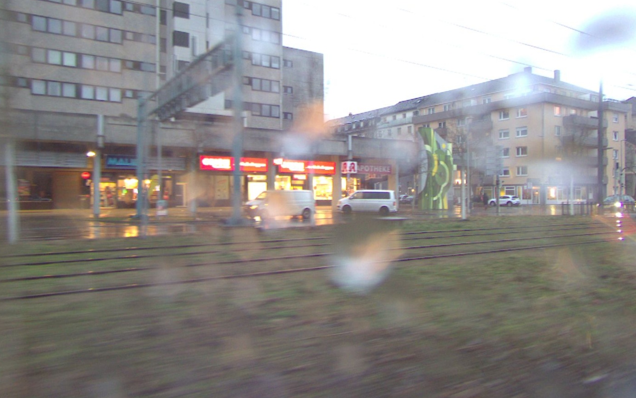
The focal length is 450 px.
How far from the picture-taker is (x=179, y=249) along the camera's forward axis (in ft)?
32.6

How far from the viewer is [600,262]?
9044 mm

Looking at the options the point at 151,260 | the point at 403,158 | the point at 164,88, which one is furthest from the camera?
the point at 403,158

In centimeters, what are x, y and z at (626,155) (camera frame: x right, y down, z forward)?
(5303, -724, 8179)

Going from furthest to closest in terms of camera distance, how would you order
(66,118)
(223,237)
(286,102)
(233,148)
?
(286,102), (66,118), (233,148), (223,237)

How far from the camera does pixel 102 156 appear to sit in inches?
1438

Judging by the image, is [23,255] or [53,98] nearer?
[23,255]

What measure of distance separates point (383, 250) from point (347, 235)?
3.49 m

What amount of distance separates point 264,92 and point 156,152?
67.0 ft

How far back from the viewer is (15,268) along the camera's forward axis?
750 centimetres

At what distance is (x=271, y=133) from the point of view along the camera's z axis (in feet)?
123

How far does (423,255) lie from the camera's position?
376 inches

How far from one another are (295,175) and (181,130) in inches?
632

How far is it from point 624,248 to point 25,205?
3722cm

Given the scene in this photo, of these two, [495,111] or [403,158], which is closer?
[403,158]

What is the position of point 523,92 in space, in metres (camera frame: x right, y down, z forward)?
(29.60, -14.76, 67.12)

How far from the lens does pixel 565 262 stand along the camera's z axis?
355 inches

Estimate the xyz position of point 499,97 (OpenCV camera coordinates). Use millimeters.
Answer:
(27291, -14842, 70088)

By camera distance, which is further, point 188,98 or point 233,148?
point 188,98

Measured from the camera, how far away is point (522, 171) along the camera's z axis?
215 ft

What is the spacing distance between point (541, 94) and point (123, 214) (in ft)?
194

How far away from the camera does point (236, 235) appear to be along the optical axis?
13.4m

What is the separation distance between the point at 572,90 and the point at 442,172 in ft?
122
